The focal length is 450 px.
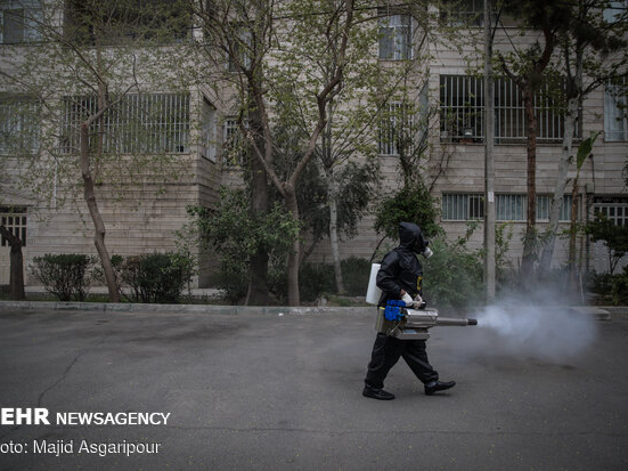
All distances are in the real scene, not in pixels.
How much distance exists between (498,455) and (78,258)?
1059 centimetres

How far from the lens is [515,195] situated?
53.2 feet

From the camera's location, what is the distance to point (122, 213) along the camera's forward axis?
626 inches

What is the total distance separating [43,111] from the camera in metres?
12.4

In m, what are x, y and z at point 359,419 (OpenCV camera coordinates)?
(0.41, 1.67, 4.08)

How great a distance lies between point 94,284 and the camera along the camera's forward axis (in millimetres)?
15153

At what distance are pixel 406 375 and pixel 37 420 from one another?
392cm

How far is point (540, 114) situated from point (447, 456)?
52.7ft

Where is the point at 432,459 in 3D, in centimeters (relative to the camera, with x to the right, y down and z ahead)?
(88, 166, 333)

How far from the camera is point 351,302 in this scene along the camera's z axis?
11345 millimetres

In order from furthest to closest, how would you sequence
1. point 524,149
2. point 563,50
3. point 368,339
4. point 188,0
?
point 524,149, point 563,50, point 188,0, point 368,339

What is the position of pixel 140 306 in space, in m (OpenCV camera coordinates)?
(-3.99, 1.63, 10.27)

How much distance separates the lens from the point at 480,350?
671cm

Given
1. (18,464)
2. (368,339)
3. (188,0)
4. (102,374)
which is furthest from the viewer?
(188,0)

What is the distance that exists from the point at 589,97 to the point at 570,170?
271 cm

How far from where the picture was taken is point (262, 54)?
9834mm

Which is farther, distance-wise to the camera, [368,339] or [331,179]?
[331,179]

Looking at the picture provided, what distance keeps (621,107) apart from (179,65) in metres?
12.0

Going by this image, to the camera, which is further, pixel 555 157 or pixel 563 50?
pixel 555 157

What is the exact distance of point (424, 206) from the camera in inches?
475

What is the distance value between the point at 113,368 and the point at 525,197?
591 inches

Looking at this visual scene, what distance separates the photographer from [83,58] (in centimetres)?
1054

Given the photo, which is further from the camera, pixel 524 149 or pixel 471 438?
pixel 524 149
